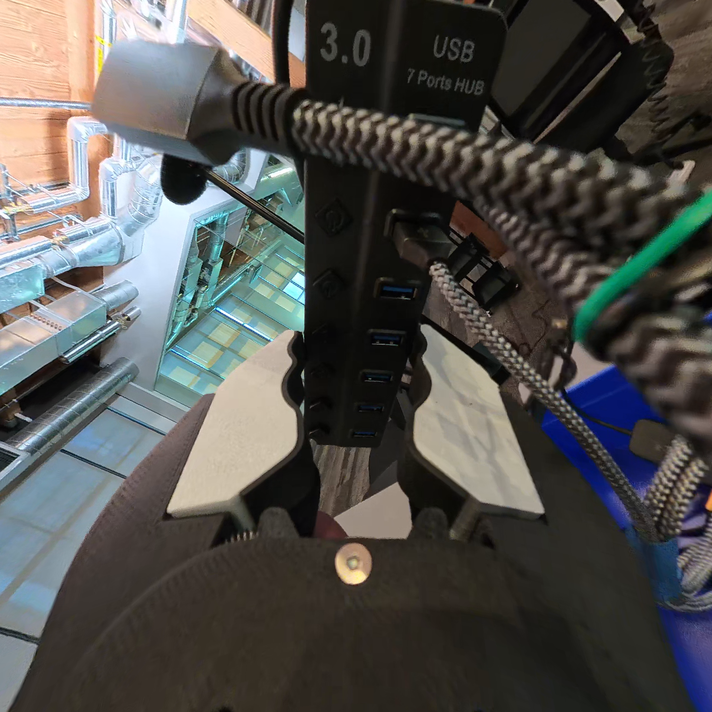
Input: Depth to point (351, 121), please. I need it in centimetres. Format: JSON
Output: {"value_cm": 6.0}
Input: Say how far point (428, 357) is from point (351, 121). I need it in centimetres. Format: JSON
Output: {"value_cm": 7.0}
Input: Point (73, 214) — depth (centimetres)? Format: JSON
Output: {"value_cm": 248.0}
Input: For this image, is the camera closer to point (439, 359) or not, when compared with point (506, 307)? Format: JSON
Output: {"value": true}
